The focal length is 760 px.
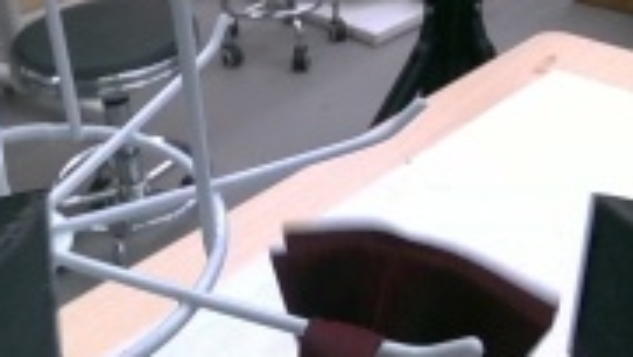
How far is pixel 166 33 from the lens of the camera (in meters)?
1.25

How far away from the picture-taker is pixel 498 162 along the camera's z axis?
0.56m

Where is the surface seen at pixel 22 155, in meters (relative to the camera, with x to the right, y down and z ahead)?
(-0.745, -0.058, 1.862)

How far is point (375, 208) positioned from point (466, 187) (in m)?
0.07

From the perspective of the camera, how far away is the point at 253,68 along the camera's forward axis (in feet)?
7.09

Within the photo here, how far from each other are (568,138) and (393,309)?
476mm

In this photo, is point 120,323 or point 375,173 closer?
point 120,323

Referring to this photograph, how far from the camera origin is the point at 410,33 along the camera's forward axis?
7.529ft

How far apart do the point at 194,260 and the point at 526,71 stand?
37.8 centimetres

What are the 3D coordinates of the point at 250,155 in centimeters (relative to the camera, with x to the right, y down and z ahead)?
(-16.1, -5.3, 178.8)

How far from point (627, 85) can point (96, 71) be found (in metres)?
0.77

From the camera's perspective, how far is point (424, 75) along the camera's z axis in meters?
1.62

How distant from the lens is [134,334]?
1.408 feet

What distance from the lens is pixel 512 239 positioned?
49.0 cm

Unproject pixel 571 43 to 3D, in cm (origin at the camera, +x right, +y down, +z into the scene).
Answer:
(24.5, -13.0, 76.9)

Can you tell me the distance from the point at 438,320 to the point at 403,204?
38.1 cm

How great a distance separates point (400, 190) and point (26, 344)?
460 mm

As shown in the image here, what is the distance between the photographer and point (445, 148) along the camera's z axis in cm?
57.9

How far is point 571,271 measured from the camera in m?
0.46
